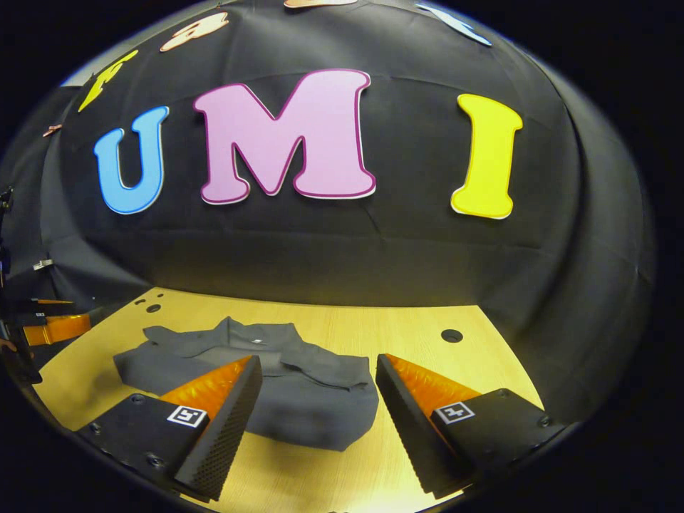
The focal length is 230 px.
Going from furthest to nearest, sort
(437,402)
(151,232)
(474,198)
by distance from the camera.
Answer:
(151,232) → (474,198) → (437,402)

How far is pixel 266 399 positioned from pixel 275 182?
0.444 m

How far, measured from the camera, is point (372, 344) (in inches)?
17.91

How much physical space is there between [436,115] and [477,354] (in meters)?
0.545

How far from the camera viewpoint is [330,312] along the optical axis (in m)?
0.577

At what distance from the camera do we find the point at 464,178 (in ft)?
1.261

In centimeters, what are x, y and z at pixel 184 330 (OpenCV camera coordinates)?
(-40.2, 21.8, 45.6)

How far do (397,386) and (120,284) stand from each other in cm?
98.3

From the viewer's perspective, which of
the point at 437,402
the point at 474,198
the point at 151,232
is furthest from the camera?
the point at 151,232

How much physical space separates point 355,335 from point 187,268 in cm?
50.4

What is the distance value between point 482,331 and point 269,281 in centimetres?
56.7

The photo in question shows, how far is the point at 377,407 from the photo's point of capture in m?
0.290

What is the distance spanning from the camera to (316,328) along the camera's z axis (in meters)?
0.512

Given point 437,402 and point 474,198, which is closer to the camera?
point 437,402

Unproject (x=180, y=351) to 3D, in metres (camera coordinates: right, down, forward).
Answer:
(-0.365, 0.251, 0.384)

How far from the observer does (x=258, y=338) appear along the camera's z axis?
44.9 centimetres

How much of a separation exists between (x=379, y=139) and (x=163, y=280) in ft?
2.542

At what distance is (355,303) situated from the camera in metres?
0.591

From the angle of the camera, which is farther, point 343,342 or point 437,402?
point 343,342

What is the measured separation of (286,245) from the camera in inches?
19.22

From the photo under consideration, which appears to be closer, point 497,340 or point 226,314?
point 497,340

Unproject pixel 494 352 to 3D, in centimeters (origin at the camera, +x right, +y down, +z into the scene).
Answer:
(34.9, 23.3, 38.1)

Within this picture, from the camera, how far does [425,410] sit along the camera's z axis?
0.242 ft
